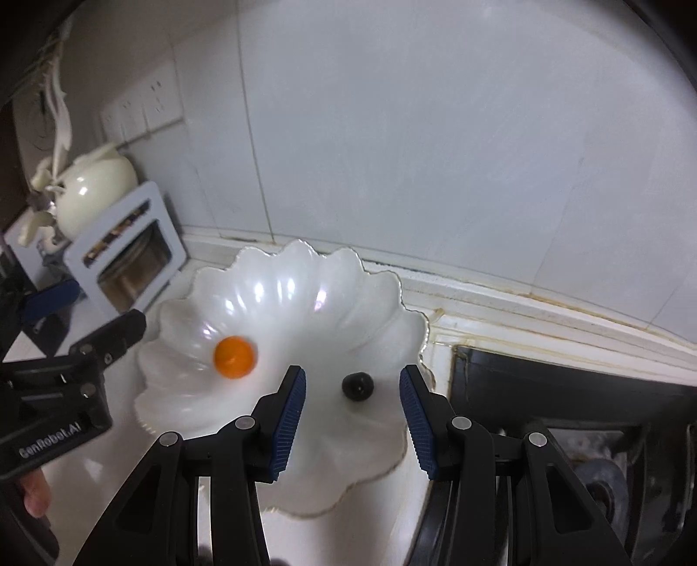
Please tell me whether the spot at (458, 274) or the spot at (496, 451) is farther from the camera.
The spot at (458, 274)
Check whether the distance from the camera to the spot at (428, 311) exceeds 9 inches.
Yes
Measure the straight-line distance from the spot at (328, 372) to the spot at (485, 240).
8.4 inches
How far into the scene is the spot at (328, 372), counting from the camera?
10.5 inches
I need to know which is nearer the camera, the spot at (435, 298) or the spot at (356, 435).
The spot at (356, 435)
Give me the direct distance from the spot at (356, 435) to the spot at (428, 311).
6.9 inches
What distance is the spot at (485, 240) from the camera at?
10.0 inches
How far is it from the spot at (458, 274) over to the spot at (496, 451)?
10.2 inches
